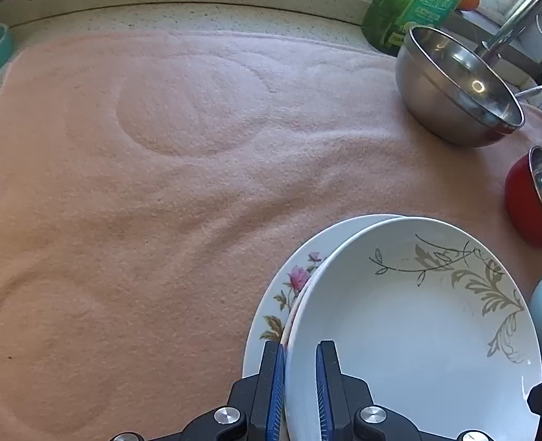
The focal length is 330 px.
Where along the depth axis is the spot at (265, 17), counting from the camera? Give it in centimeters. It's about 39.1cm away.
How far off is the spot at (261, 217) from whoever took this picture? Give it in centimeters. 20.6cm from the camera.
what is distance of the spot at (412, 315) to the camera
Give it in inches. It's about 6.9in away.
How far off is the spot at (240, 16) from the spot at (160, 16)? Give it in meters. roughly 0.102m
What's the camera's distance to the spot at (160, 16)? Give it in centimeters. Looks like 34.5cm.
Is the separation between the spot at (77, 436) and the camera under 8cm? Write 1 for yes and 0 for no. 0
